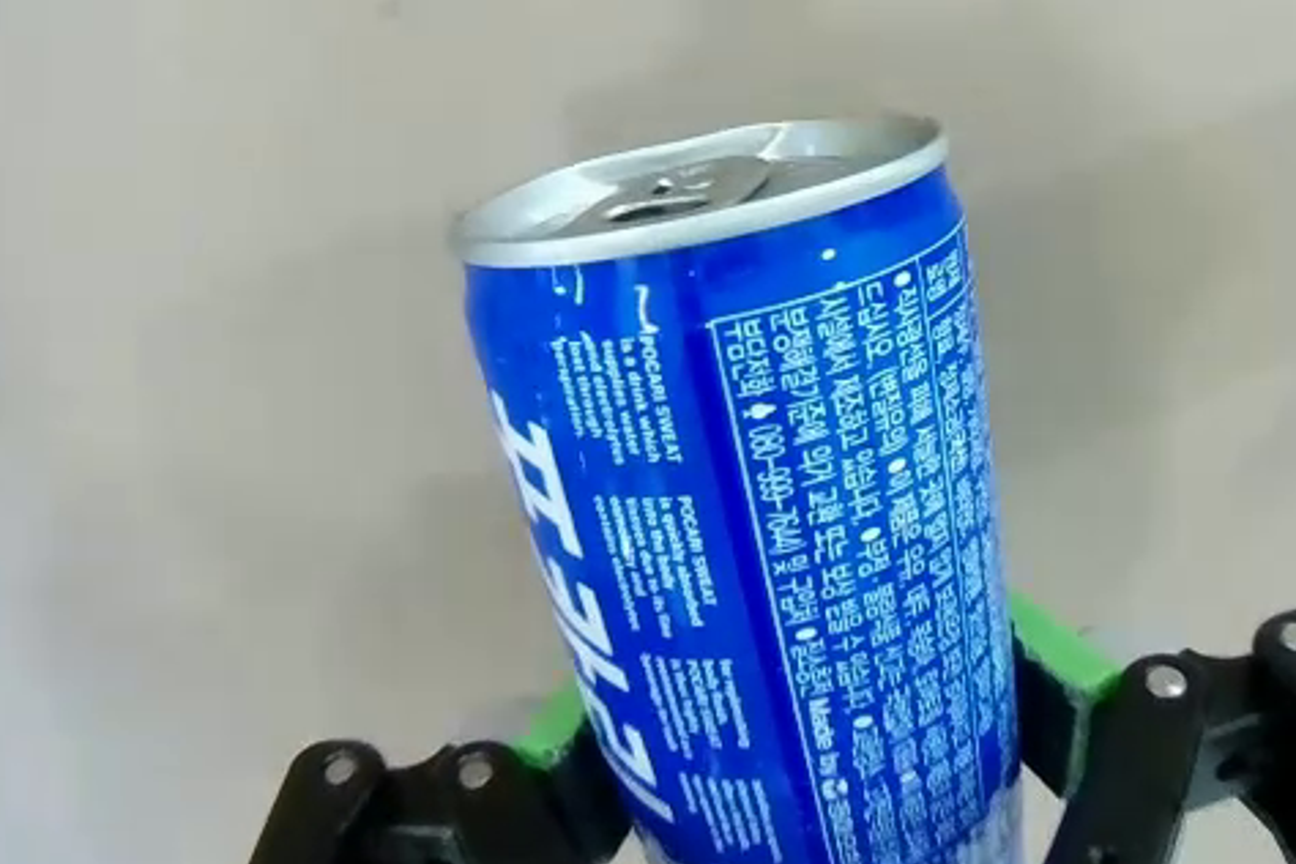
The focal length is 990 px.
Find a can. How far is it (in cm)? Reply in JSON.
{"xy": [728, 324], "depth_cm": 8.3}
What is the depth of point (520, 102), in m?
0.153
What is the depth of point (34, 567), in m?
0.172
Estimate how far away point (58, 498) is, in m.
0.168
